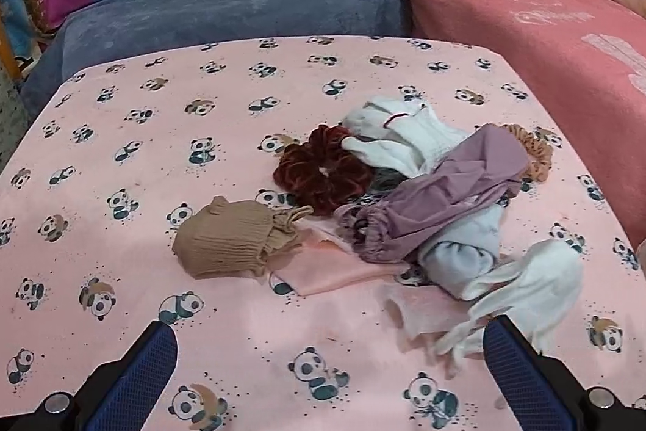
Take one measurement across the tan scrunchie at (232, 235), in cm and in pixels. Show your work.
Real span: about 5.0 cm
Opposite edges: (236, 273), (245, 201)
Span in the image = sqrt((245 - 236)^2 + (273 - 201)^2) = 73 px
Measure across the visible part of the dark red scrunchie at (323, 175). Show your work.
Real span: about 5.3 cm
Opposite edges: (290, 192), (351, 153)
Span in the image = sqrt((351 - 290)^2 + (192 - 153)^2) = 72 px
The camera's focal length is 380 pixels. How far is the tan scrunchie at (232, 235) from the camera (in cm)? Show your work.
Distance from the camera = focal length * real span / span in the image = 380 * 5.0 / 73 = 26.0 cm
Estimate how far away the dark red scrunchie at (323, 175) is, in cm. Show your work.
Distance from the camera = focal length * real span / span in the image = 380 * 5.3 / 72 = 28.0 cm
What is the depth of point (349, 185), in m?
0.266
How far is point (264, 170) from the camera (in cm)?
31.4
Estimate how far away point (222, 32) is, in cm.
56.8
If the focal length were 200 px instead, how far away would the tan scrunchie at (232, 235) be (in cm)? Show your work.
Distance from the camera = focal length * real span / span in the image = 200 * 5.0 / 73 = 13.7 cm
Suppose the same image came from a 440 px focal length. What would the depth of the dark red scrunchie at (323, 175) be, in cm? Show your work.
Distance from the camera = focal length * real span / span in the image = 440 * 5.3 / 72 = 32.4 cm
